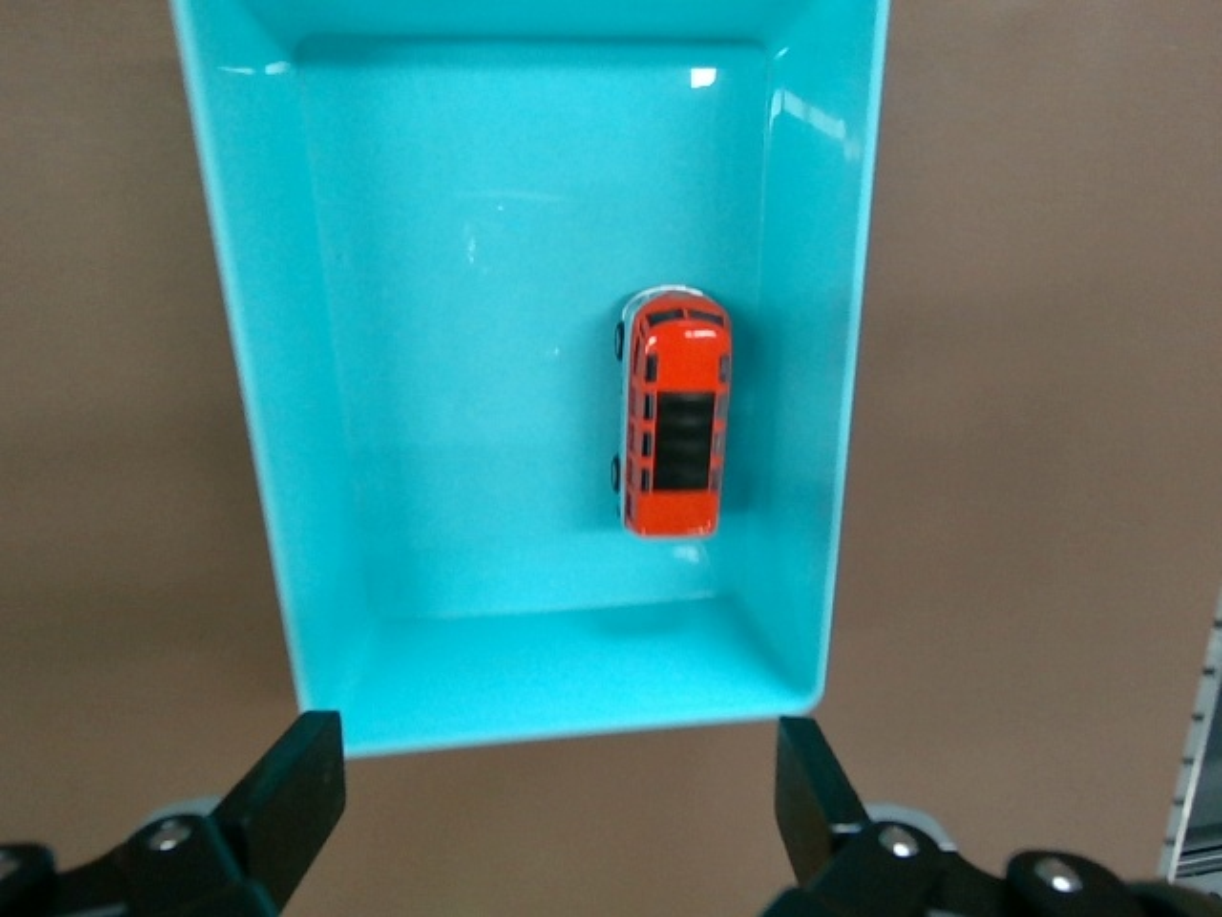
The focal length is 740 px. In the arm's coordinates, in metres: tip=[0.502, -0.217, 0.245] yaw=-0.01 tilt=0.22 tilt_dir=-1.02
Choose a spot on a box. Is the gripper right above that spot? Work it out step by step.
Box: at (550, 669)
Going straight down, the gripper lands at: (535, 436)
Error right in the picture ≈ 0.002 m
Error up in the picture ≈ -0.113 m
Picture right, in the arm's axes = (cos(yaw), sin(yaw)) = (cos(-0.01), sin(-0.01)) = (1.000, -0.010)
Picture up, in the arm's axes = (-sin(yaw), cos(yaw)) = (0.010, 1.000)
Move = error right × picture right + error up × picture up = 0.002 × (1.000, -0.010) + (-0.113) × (0.010, 1.000) = (0.001, -0.113) m
New position = tip + move = (0.502, -0.217) + (0.001, -0.113) = (0.503, -0.330) m
Length of the move = √(0.001² + (-0.113)²) = 0.113 m
Lined up (within 0.02 m)? 0.113 ≥ 0.02, so no
